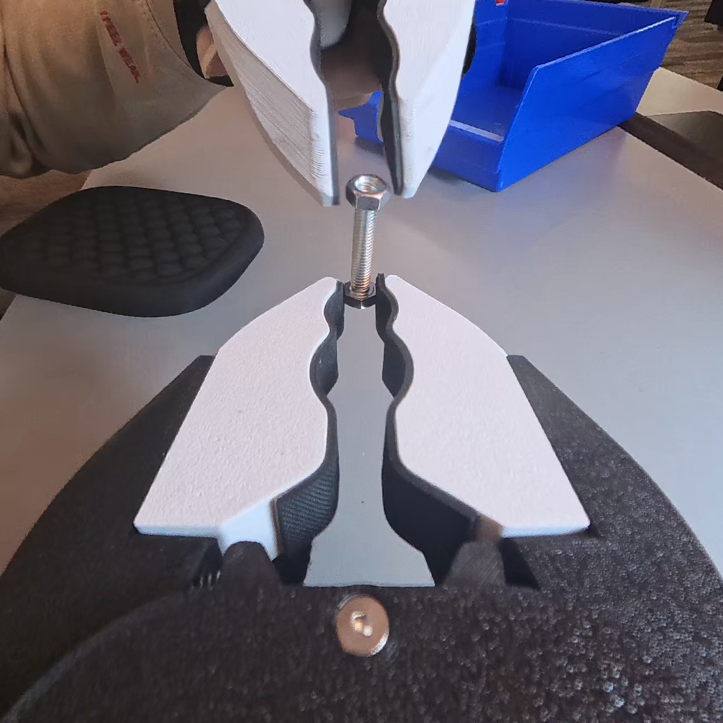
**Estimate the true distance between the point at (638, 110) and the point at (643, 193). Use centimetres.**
22.4 cm

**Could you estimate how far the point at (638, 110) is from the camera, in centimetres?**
50.3 cm

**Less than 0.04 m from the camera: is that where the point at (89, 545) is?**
no

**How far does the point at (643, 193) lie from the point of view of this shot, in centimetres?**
36.9 cm

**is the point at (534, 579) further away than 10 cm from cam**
no

